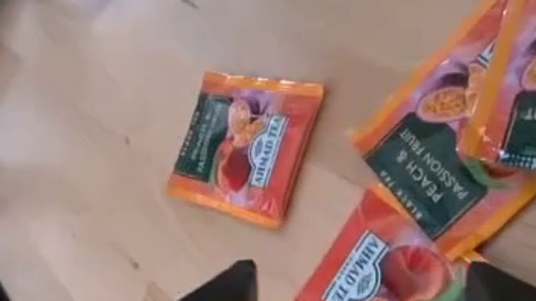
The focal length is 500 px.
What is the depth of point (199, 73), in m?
0.262
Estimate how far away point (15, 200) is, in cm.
35.7
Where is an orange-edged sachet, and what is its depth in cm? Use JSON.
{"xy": [253, 120], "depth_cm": 22.4}
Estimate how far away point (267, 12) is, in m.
0.240
